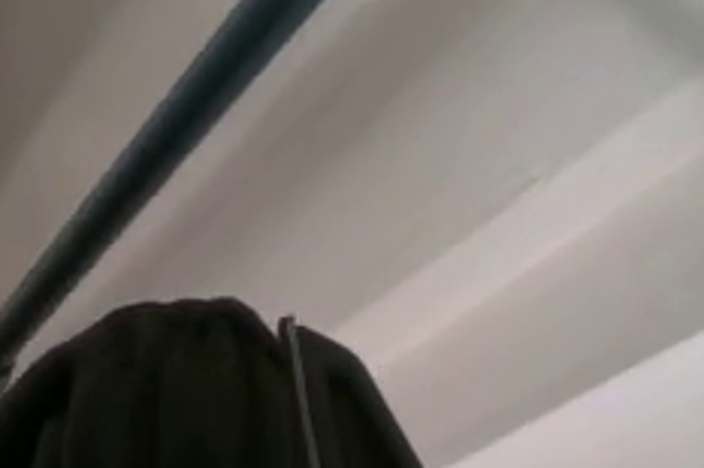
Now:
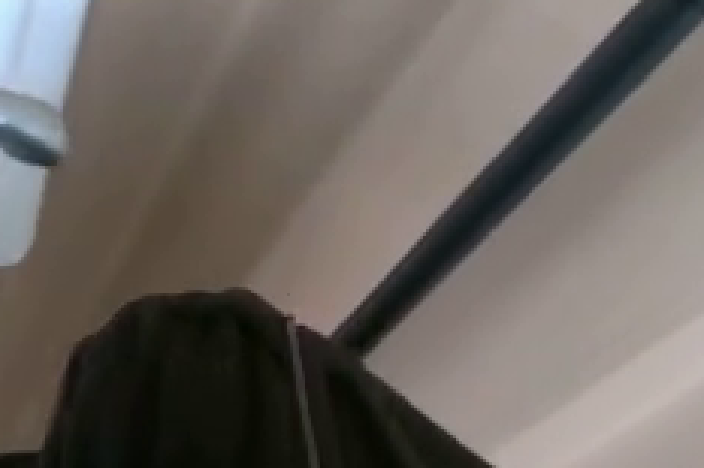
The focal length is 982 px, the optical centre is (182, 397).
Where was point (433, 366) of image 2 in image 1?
[212, 281]
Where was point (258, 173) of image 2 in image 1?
[14, 61]
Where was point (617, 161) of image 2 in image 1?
[390, 66]
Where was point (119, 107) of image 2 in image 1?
out of view
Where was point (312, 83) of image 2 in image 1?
out of view
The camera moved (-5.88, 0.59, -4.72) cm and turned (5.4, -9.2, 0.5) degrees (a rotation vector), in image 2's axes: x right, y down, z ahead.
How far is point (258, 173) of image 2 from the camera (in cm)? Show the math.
Same point in image 1: (14, 61)
Lens distortion: small
With the camera's turn undone = (14, 61) rotated by (-5.4, 9.2, -0.5) degrees = (173, 166)
Shift in x = 173 − 258 = -85 px
Pixels from centre = 173 − 182 = -9 px
Depth = (focal length × move right − pixels from centre × move ahead) / shift = (982 × (-5.88) − (-9) × (-4.72)) / (-85) = (-5774.16 − 42.48) / (-85) = -5816.64 / (-85) = 68.4 cm
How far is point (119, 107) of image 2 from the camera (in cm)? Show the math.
Same point in image 1: out of view, so can't triangulate
Estimated depth ≈ 68.9 cm
